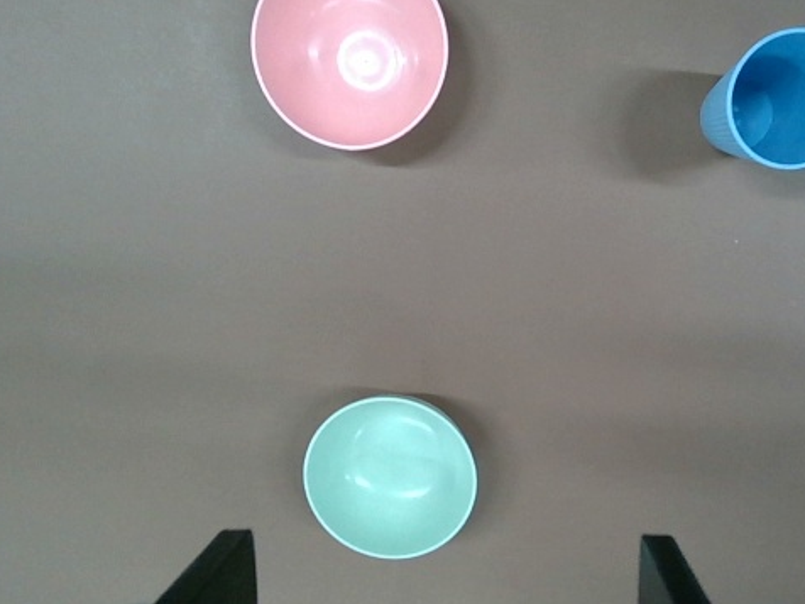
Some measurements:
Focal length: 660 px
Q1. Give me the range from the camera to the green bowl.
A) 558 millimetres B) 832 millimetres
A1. A

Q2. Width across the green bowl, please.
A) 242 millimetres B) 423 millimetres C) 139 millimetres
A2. C

